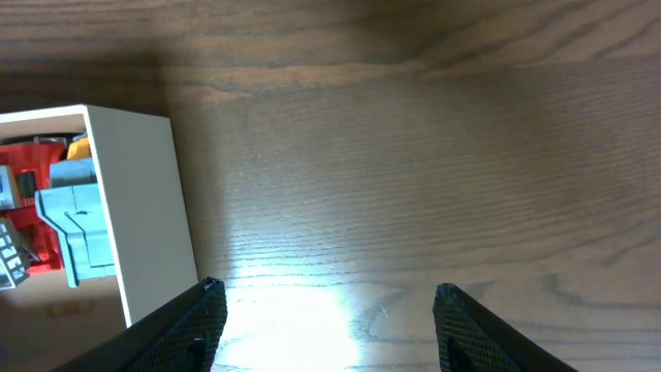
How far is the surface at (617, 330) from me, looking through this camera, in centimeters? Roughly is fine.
Around 30 centimeters.

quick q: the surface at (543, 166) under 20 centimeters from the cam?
No.

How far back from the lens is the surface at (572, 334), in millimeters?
Around 300 millimeters.

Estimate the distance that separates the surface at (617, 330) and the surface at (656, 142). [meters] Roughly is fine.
Around 0.17 meters.

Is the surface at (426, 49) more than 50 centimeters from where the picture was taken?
No.

